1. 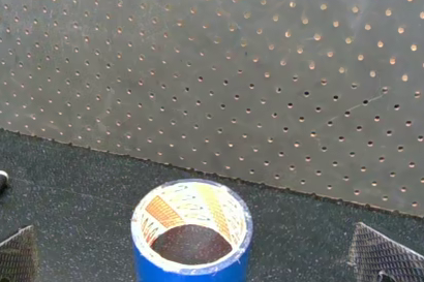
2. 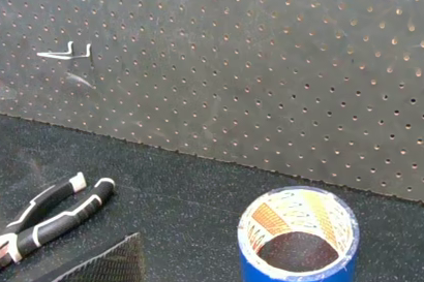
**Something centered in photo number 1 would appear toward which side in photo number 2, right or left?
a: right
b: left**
a

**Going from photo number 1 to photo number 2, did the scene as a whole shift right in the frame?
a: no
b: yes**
b

